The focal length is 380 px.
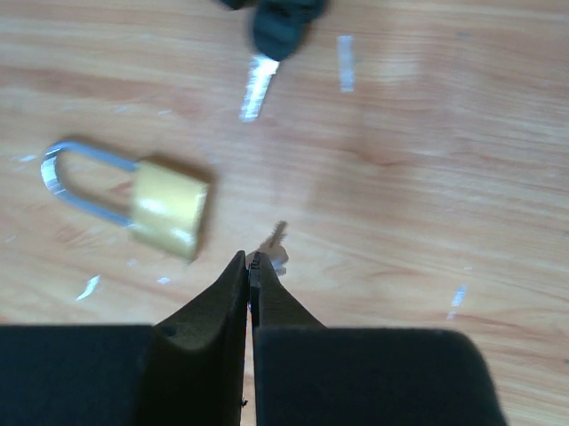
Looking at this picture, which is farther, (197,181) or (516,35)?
(197,181)

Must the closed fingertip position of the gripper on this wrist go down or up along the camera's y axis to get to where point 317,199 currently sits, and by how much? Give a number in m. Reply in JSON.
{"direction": "up", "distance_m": 0.026}

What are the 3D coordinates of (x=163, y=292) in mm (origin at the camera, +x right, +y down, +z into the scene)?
(-89, 58, 275)

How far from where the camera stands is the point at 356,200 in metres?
0.213

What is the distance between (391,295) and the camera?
232 millimetres

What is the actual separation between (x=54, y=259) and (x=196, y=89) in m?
0.186

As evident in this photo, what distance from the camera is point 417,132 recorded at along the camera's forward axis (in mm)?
191

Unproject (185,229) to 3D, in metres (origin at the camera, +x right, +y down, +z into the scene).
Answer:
(-0.060, 0.010, 0.227)

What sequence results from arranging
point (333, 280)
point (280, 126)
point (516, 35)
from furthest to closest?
point (333, 280) > point (280, 126) > point (516, 35)

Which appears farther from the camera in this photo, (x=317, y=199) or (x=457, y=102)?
(x=317, y=199)

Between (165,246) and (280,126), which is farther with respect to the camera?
(165,246)

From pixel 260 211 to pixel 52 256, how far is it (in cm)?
17.9

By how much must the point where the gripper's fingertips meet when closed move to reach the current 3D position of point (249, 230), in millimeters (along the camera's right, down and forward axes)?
(-10, -8, 88)

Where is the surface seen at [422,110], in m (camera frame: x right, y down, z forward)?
(0.066, -0.050, 0.186)

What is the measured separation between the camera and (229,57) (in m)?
0.196

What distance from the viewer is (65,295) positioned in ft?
0.994

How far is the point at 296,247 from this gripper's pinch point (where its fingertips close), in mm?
87

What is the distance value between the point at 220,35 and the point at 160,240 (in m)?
0.125

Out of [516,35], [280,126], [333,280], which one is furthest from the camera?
[333,280]

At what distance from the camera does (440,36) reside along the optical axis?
17.2 centimetres

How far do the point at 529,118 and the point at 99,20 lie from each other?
0.224 meters

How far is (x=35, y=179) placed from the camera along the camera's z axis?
0.261m

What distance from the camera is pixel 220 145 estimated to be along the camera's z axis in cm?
21.8

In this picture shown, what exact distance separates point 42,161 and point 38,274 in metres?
0.104

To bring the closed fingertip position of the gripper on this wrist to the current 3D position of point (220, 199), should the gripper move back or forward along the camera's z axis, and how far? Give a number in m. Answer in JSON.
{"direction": "forward", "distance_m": 0.083}

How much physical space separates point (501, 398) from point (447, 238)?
120 millimetres

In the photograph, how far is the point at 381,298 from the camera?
0.771ft
